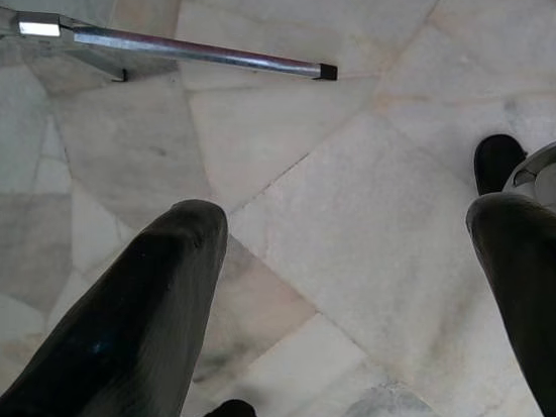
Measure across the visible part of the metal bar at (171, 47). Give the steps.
Actual size ≈ 35.1 cm
Edges: (74, 32), (336, 75)
Size in pixels = √((336 − 74)² + (75 − 32)²) = 266 px
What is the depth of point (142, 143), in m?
0.752
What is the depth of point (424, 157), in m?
0.625
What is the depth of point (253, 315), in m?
0.741
